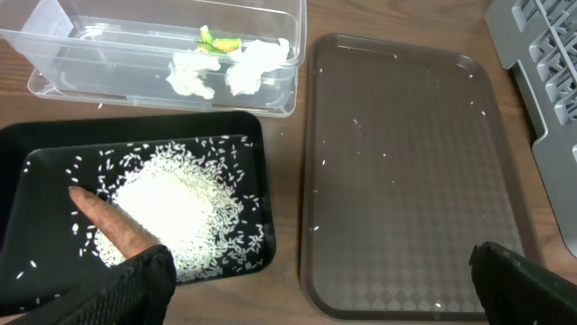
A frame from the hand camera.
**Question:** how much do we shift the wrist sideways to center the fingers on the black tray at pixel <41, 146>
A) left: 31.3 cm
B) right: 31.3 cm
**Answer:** A

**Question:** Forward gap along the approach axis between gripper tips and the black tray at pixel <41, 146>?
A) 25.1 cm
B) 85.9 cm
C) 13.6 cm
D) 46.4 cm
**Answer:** A

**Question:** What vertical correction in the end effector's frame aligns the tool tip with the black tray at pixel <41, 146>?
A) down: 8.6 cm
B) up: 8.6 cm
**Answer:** A

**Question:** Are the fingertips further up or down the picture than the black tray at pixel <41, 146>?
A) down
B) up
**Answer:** A

